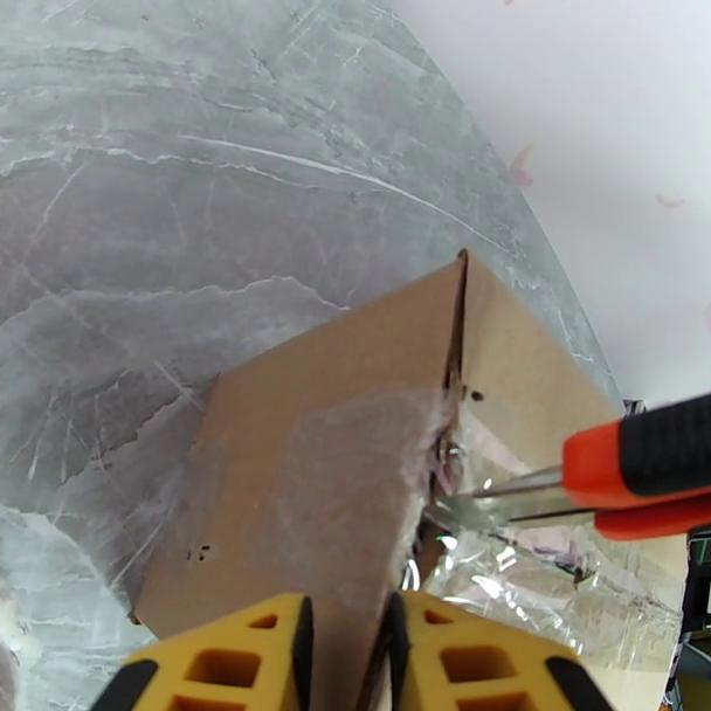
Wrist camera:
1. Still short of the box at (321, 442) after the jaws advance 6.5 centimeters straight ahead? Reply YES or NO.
NO.
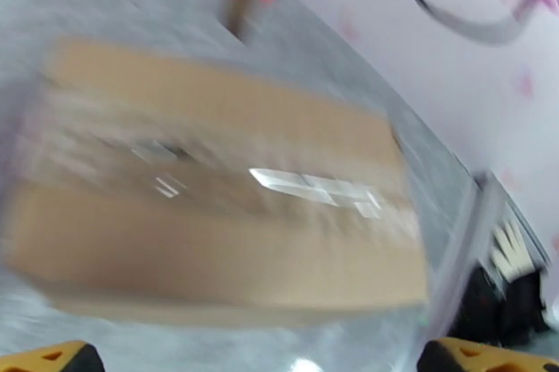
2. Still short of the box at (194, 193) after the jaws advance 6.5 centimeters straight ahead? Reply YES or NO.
YES.
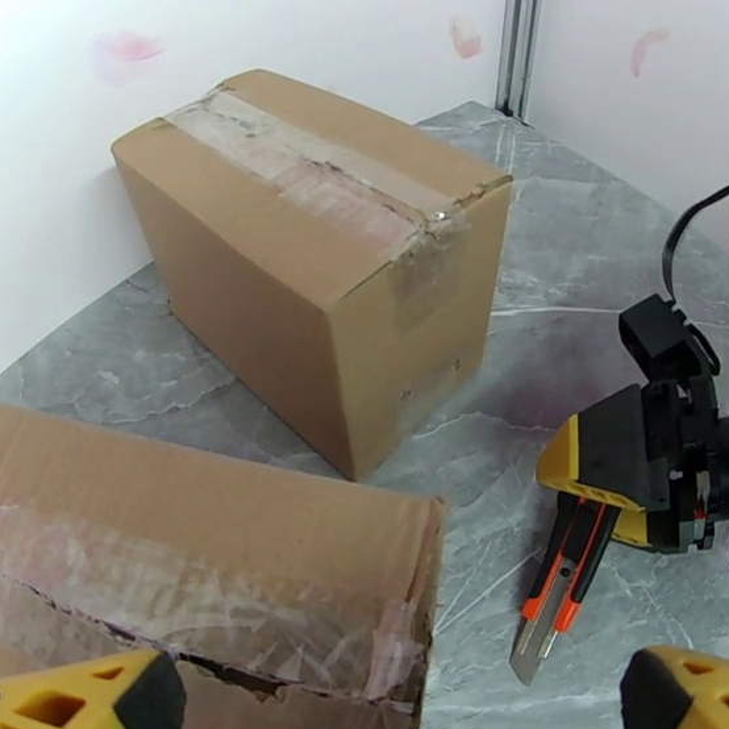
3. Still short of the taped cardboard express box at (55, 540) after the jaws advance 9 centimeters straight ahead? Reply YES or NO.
NO.
